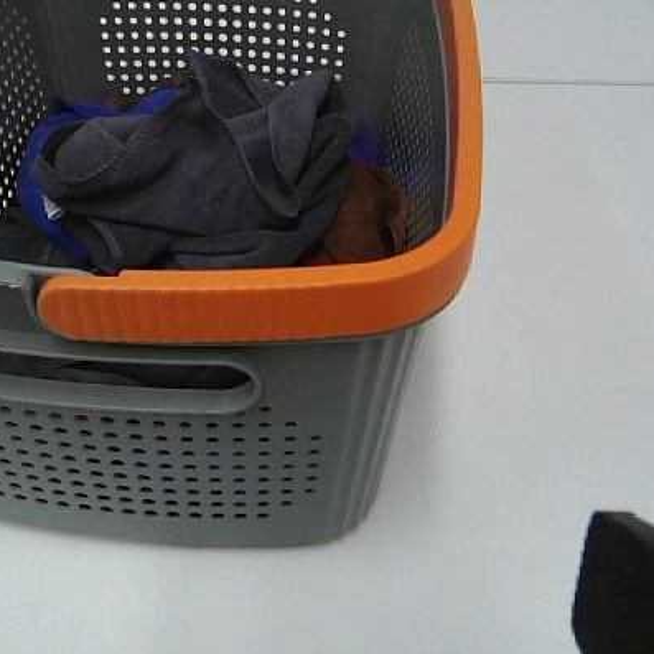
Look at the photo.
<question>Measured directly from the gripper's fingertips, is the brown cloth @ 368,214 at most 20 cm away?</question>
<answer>No.</answer>
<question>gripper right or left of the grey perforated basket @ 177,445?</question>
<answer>right</answer>
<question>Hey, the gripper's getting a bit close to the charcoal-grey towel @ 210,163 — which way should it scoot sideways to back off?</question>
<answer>right</answer>
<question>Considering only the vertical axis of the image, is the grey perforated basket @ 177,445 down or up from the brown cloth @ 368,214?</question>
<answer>down</answer>
